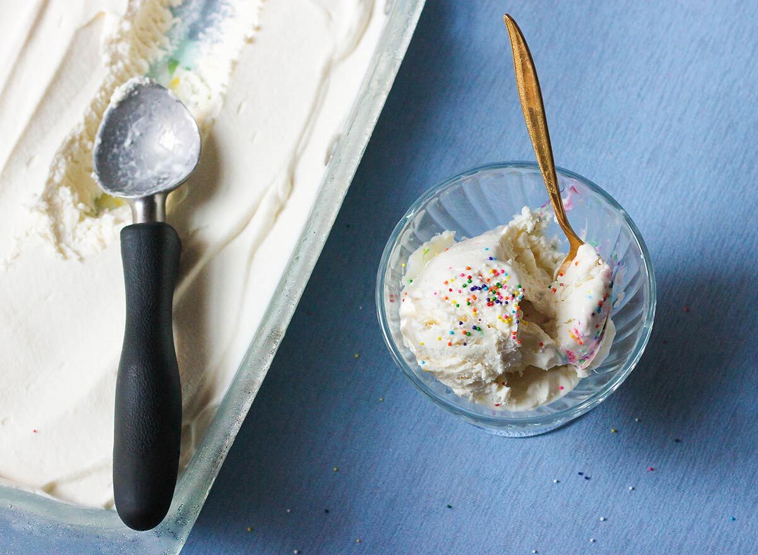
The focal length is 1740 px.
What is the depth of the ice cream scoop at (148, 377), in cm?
68.8
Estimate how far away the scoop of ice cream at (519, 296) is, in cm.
67.1
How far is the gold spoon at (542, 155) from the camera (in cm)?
67.7
